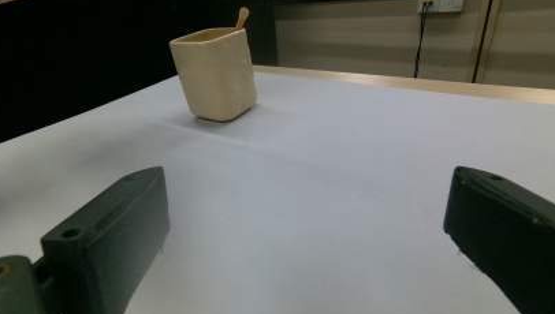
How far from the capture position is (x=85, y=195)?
31.1 centimetres

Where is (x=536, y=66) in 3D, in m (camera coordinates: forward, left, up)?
(1.171, -1.034, 0.363)

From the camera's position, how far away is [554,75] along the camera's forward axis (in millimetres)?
1154

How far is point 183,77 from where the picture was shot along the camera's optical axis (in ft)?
1.306

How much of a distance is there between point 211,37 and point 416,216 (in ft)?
1.193

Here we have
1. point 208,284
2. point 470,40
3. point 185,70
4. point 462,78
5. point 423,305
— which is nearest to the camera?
point 423,305

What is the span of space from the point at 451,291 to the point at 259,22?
140.7cm

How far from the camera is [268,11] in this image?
141.1cm

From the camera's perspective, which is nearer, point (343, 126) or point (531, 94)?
point (343, 126)

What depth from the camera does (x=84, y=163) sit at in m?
0.373

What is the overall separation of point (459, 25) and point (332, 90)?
112.9 centimetres

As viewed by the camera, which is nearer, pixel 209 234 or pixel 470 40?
pixel 209 234

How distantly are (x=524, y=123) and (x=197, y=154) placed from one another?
1.162ft

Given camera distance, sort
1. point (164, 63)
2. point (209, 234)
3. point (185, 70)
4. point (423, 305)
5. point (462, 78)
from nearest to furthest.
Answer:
point (423, 305) → point (209, 234) → point (185, 70) → point (164, 63) → point (462, 78)

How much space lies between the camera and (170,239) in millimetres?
240

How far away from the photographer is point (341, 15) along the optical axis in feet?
4.891

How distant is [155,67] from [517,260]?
1.092m

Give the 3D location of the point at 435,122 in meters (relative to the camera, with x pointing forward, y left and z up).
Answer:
(0.333, -0.178, 0.039)

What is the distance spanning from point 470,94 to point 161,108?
18.91 inches

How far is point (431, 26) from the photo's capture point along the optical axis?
1.290m

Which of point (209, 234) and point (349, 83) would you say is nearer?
point (209, 234)

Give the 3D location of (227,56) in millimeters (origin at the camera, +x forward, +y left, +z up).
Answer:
(372, 62, 126)

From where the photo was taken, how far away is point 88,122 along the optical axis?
0.499 metres
